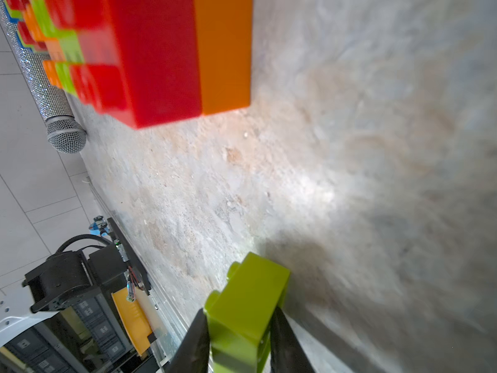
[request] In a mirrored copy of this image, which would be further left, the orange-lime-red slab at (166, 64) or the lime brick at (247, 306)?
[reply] the lime brick
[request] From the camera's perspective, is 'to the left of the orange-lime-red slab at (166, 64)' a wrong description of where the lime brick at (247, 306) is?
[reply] yes
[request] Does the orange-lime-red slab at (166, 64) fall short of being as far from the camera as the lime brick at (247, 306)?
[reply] yes
